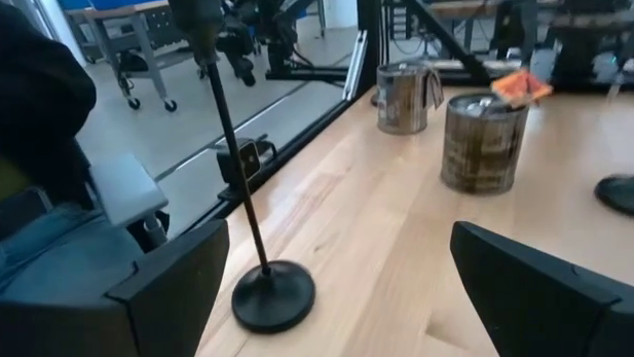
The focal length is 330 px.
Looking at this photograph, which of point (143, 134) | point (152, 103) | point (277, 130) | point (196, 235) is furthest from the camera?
point (152, 103)

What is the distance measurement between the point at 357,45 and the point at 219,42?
0.906ft

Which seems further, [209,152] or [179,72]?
[179,72]

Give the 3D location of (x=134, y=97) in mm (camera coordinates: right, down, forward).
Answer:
(-2108, -936, 3796)

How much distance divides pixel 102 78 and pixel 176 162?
3.476 meters

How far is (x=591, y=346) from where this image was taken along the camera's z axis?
2.40 inches

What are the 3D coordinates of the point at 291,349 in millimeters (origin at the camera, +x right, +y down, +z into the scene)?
(-18, 122, 237)

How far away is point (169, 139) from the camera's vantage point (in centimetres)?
277.7

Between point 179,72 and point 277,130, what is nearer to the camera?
point 277,130

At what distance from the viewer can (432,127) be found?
1.683 ft

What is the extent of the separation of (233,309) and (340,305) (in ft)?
0.278

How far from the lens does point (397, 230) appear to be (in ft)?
1.075

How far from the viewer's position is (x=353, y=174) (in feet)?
1.396

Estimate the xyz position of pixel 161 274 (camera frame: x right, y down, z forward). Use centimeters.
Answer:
(-3.2, 2.0, 6.8)

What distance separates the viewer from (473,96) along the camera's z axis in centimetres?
36.5

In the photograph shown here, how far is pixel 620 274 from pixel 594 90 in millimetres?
422

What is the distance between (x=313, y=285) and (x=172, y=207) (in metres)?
1.828

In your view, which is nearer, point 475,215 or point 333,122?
point 475,215

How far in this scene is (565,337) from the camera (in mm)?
66

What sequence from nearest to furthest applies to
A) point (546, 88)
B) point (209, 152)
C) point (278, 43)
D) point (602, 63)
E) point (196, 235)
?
point (196, 235) < point (546, 88) < point (602, 63) < point (278, 43) < point (209, 152)

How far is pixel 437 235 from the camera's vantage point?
0.316 meters

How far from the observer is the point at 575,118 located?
0.481 meters

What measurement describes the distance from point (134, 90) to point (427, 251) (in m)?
4.680
